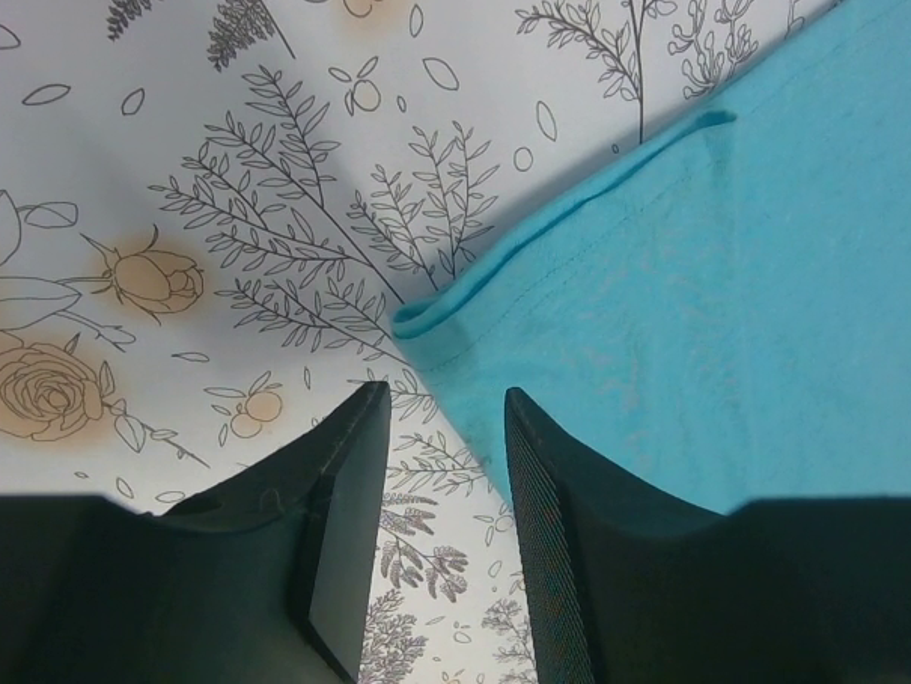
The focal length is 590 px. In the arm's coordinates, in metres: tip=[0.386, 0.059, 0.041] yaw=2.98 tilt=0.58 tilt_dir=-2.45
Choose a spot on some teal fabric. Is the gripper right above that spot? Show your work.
Teal fabric: pixel (719, 311)
Going straight down, the gripper lands at: (421, 371)
Error right in the picture ≈ 0.114 m
Error up in the picture ≈ -0.004 m
Picture right, in the arm's axes = (cos(yaw), sin(yaw)) = (cos(2.98), sin(2.98)) = (-0.987, 0.161)
Picture up, in the arm's axes = (-sin(yaw), cos(yaw)) = (-0.161, -0.987)
Move = error right × picture right + error up × picture up = 0.114 × (-0.987, 0.161) + (-0.004) × (-0.161, -0.987) = (-0.112, 0.022) m
New position = tip + move = (0.386, 0.059) + (-0.112, 0.022) = (0.274, 0.081) m
Distance to move = √((-0.112)² + 0.022²) = 0.114 m
Lined up (within 0.02 m)? 0.114 ≥ 0.02, so no
